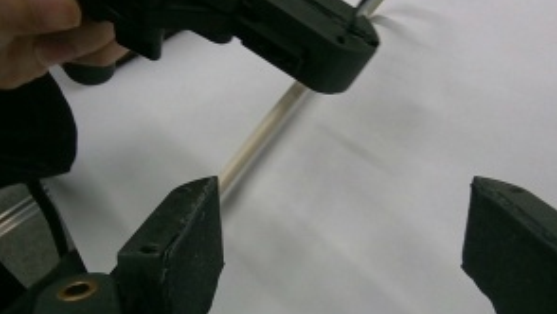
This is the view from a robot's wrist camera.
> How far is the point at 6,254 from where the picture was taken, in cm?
Approx. 121.7 cm
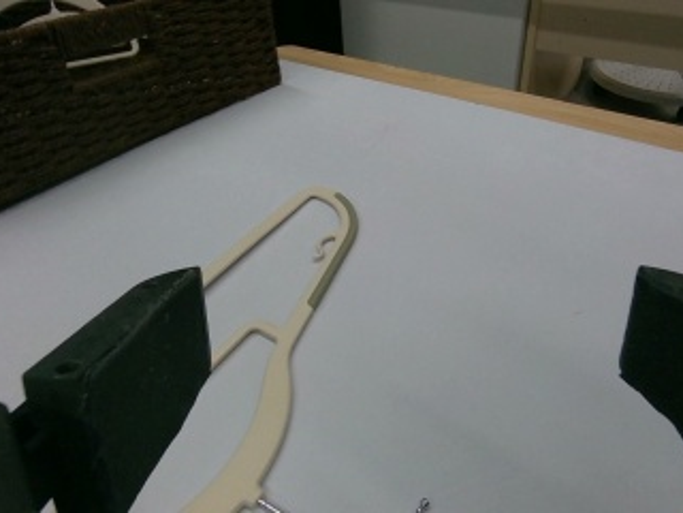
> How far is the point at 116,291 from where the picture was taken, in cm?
Approx. 31.5 cm
